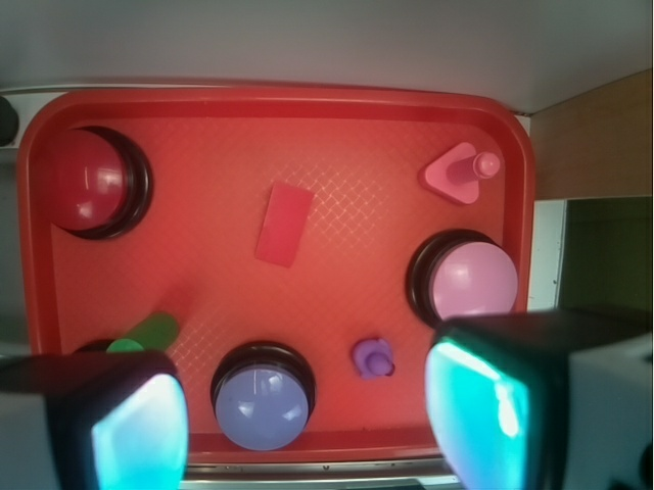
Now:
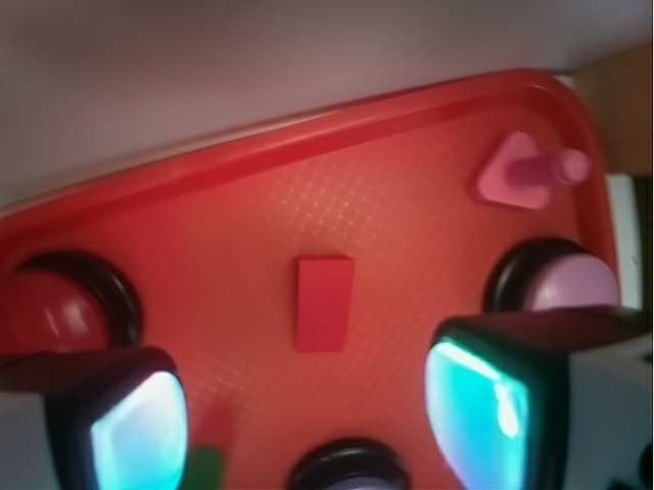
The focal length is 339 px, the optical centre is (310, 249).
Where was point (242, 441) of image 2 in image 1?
[194, 318]
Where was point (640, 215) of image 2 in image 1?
[563, 242]
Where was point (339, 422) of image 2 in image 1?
[273, 326]
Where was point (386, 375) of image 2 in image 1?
[319, 300]
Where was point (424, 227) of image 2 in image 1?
[377, 193]
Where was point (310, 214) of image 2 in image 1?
[294, 158]
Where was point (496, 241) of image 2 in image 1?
[430, 222]
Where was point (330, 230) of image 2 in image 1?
[306, 174]
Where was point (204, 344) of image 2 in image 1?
[190, 231]
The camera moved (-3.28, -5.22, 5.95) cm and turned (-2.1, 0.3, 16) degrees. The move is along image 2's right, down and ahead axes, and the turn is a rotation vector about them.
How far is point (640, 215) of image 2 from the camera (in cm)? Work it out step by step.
Match in image 1: (563, 242)
Lens distortion: too large to triangulate
Depth by eye ≈ 22.2 cm
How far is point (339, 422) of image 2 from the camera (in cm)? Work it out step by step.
Match in image 1: (273, 326)
Lens distortion: small
Corrected for the turn = (273, 326) rotated by (2.1, -0.3, -16) degrees = (292, 321)
Parallax in y = 321 - 422 = -101 px
Pixels from centre = 321 - 249 = 72 px
Depth = (focal length * move down - pixels from centre * move ahead) / parallax = (339 * (-5.22) - 72 * 5.95) / (-101) = (-1769.58 - 428.4) / (-101) = -2197.98 / (-101) = 21.8 cm
